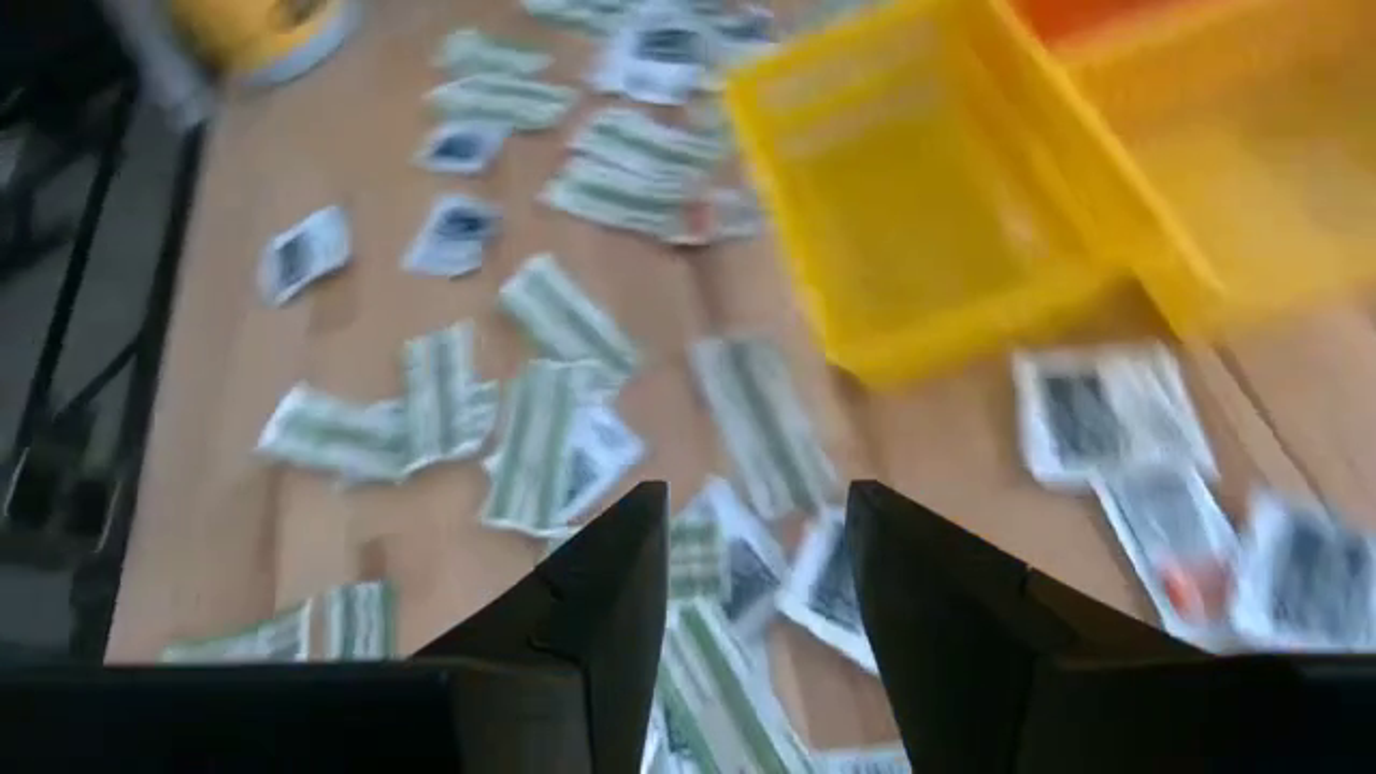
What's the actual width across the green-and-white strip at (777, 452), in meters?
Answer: 0.033
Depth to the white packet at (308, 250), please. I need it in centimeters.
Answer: 40.7
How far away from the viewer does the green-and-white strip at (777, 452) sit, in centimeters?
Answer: 27.6
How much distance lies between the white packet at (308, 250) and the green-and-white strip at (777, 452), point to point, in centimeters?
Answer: 31.0
